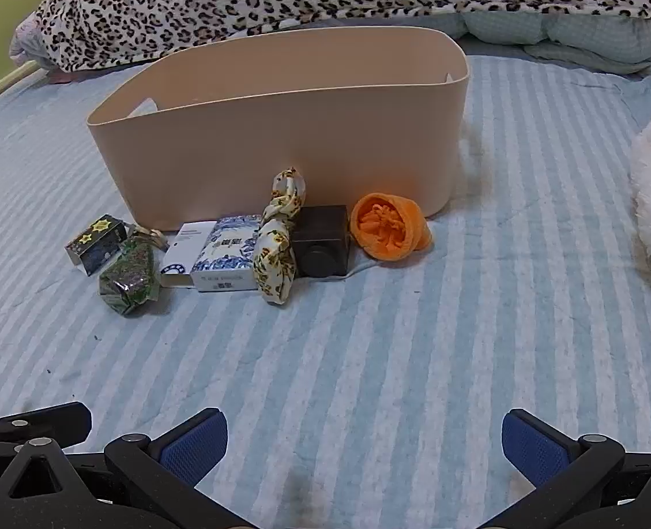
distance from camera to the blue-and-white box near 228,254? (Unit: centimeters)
Maybe 28.4 centimeters.
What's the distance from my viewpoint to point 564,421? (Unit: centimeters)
Point 564,421 sits about 19.1 centimeters away.
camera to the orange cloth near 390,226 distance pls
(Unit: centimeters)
29.2 centimeters.
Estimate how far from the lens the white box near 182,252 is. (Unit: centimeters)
It's 30.5 centimeters away.
